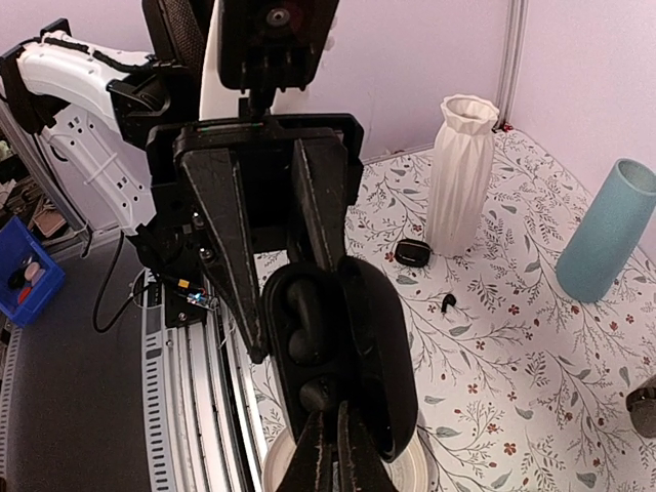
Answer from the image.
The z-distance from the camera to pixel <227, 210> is one hundred seventeen millimetres.
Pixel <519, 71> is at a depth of six hundred fifty-nine millimetres.
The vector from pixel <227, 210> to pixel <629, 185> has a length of four hundred twenty-three millimetres.
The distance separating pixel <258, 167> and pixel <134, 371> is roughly four hundred sixty-seven millimetres.
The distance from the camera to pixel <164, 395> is four hundred twenty-six millimetres.
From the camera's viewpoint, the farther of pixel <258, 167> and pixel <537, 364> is pixel <537, 364>.
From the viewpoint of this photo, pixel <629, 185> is two hundred ninety-four millimetres away.
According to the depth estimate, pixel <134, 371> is four hundred fifty-three millimetres from the camera.
